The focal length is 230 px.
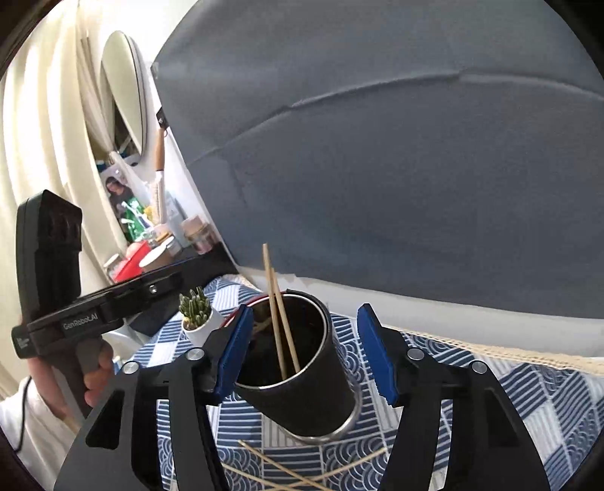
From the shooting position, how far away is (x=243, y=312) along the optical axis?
0.112 m

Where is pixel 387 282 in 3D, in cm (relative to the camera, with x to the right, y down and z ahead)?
(13.9, 5.1, 35.5)

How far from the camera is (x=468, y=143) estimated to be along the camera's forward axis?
6.66 inches

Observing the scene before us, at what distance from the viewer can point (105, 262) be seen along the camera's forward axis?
2.664 feet

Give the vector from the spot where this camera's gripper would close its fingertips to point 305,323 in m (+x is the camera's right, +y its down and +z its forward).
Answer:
(0.003, 0.033, 0.088)

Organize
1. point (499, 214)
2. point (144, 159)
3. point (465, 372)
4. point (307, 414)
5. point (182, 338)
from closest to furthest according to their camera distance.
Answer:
point (465, 372) → point (307, 414) → point (499, 214) → point (182, 338) → point (144, 159)

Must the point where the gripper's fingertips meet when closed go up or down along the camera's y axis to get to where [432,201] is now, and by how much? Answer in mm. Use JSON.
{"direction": "up", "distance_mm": 94}

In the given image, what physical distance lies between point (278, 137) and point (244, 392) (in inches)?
12.24

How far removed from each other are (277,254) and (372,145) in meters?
0.314

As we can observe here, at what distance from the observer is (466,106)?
148 millimetres

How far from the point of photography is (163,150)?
1.568ft

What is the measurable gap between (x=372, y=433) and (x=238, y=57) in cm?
52.9

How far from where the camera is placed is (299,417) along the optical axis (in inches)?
6.41

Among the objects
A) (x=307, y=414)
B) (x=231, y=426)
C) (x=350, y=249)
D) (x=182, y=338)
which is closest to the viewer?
(x=307, y=414)

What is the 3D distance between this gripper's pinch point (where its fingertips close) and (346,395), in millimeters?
126

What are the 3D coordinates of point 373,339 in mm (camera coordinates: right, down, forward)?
(32, 40, 96)

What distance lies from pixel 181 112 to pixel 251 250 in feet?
1.220

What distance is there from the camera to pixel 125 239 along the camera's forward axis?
2.952 feet

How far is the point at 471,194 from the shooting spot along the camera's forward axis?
198 millimetres

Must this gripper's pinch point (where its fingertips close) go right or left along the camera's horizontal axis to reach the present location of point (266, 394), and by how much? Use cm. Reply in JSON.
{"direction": "left", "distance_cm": 2.5}

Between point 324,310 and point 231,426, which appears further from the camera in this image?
point 231,426

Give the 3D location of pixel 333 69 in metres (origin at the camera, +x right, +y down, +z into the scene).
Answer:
(0.036, -0.204, 0.201)

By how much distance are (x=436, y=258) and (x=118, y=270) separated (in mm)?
780

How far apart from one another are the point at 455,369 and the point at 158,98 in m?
0.704

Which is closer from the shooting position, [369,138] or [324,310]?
[324,310]

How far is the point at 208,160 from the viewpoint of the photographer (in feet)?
1.443

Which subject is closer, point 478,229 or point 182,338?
point 478,229
